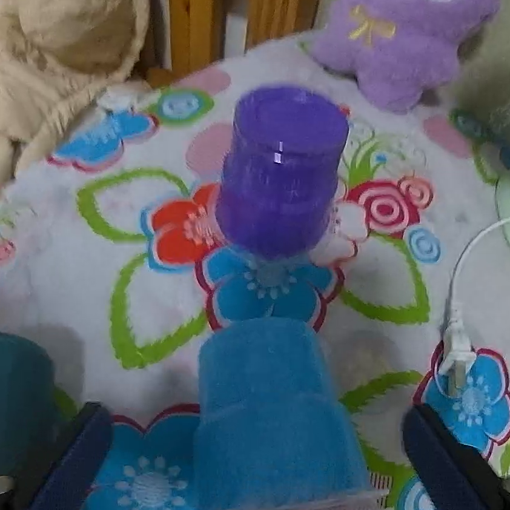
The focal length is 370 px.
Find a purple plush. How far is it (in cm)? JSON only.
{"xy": [369, 34], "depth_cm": 24.3}
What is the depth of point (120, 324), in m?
0.18
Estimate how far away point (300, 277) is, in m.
0.21
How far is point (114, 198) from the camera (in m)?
0.22
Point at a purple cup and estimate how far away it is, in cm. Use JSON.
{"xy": [281, 163], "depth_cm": 15.1}
